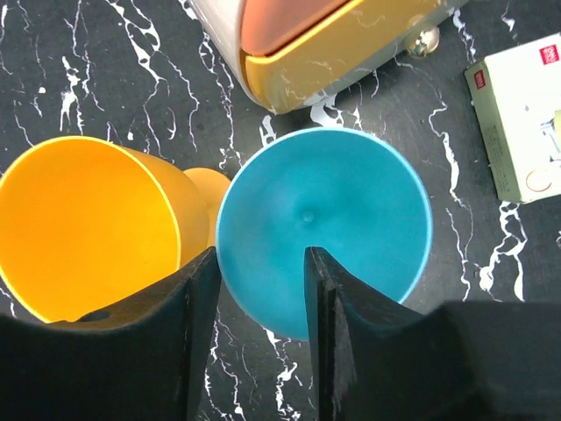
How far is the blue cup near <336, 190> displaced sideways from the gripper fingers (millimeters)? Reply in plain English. The lateral shift required before the jaws line up with the blue cup near <336, 190> is 37 millimetres to the right.
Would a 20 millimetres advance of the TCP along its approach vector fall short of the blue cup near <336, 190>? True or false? true
